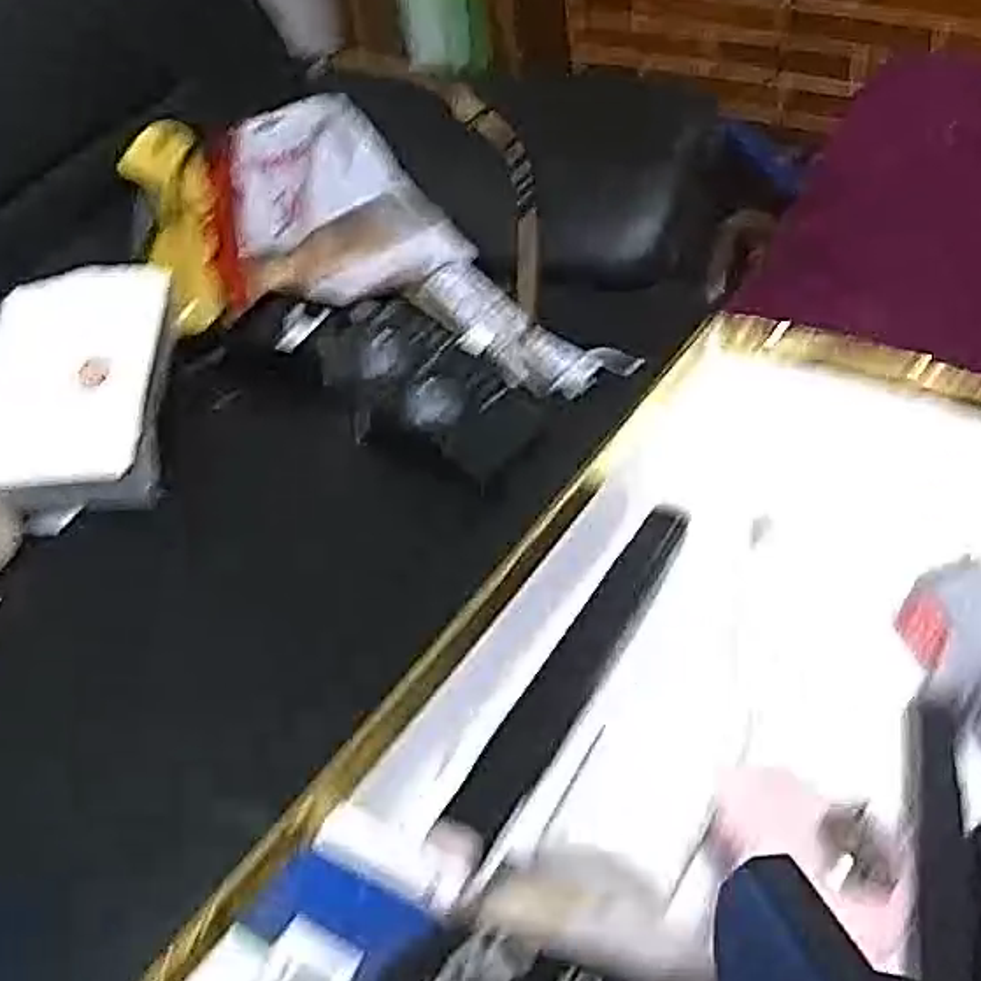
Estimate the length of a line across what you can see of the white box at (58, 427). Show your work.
Real size: about 25.3 cm
Edge pixels: (47, 533), (76, 269)
Apparent size = sqrt((76 - 47)^2 + (533 - 269)^2) = 266 px
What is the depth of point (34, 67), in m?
1.047
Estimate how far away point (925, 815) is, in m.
0.223
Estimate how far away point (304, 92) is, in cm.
135.8
